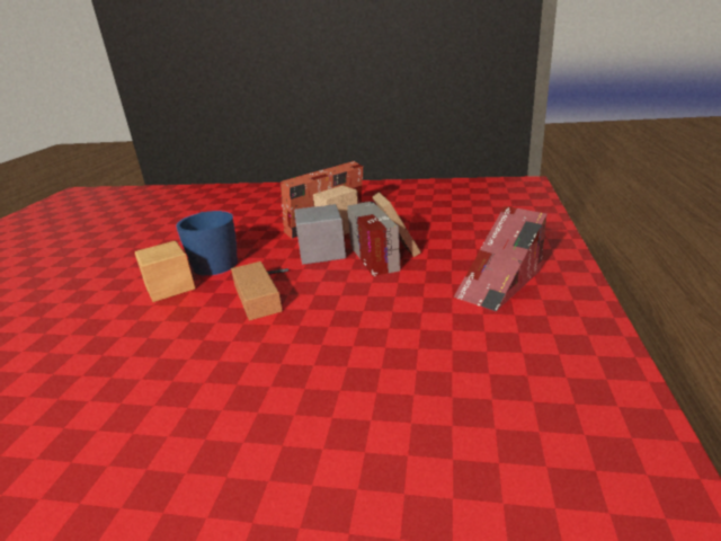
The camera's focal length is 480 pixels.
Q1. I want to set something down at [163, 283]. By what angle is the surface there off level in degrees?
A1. 90

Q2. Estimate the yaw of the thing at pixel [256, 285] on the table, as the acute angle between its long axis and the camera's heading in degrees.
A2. 21

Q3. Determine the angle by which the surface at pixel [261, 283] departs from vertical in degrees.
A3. 90

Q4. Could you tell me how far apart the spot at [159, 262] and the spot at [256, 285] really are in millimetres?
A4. 120

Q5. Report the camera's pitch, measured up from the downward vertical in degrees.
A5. 62

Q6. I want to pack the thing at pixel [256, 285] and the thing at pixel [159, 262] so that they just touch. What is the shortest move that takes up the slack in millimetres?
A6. 49

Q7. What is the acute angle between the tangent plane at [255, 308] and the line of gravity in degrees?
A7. 0

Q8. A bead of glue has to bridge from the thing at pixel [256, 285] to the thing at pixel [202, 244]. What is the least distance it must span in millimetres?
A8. 43

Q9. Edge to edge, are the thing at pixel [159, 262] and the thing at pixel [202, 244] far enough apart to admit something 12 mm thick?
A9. no

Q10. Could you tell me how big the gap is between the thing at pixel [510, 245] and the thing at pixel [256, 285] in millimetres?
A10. 187

